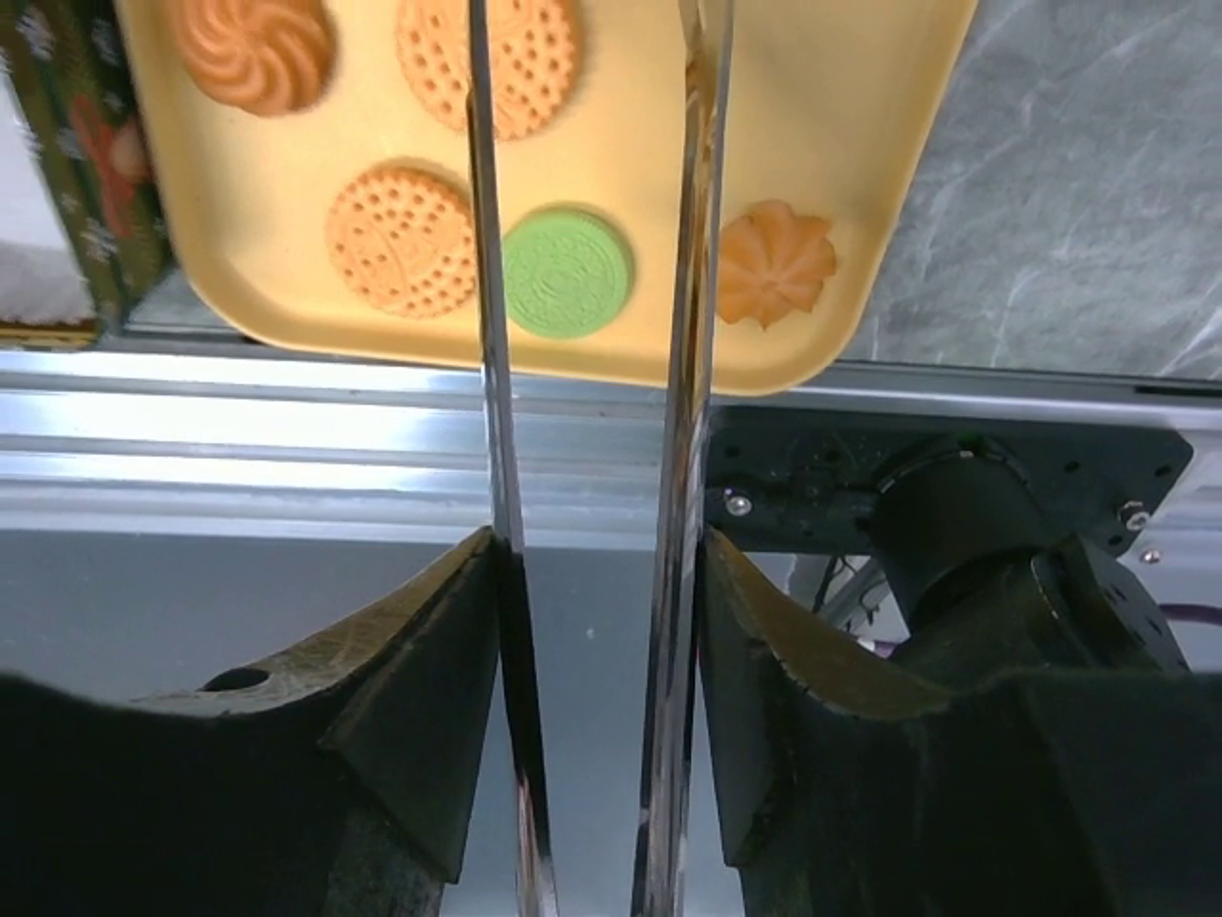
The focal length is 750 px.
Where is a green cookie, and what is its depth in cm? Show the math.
Location: (566, 256)
Opposite edges: (565, 210), (572, 337)
Size in pixels = √((572 − 565)² + (337 − 210)²) = 127 px
True size ≈ 4.3 cm
Distance = focal length × true size ÷ size in pixels = 750 × 4.3 ÷ 127 = 25.4 cm
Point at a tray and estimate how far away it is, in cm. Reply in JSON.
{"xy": [837, 85], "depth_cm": 21.7}
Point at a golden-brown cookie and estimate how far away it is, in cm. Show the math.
Location: (256, 56)
Opposite edges: (180, 58), (333, 58)
Size in pixels = 333 − 180 = 153 px
True size ≈ 3.9 cm
Distance = focal length × true size ÷ size in pixels = 750 × 3.9 ÷ 153 = 19.1 cm
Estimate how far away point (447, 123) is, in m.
0.214
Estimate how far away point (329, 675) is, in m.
0.077
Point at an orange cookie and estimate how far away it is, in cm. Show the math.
Location: (401, 230)
Opposite edges: (400, 167), (400, 314)
Size in pixels = 314 − 167 = 147 px
True size ≈ 4.7 cm
Distance = focal length × true size ÷ size in pixels = 750 × 4.7 ÷ 147 = 24.0 cm
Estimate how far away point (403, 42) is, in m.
0.201
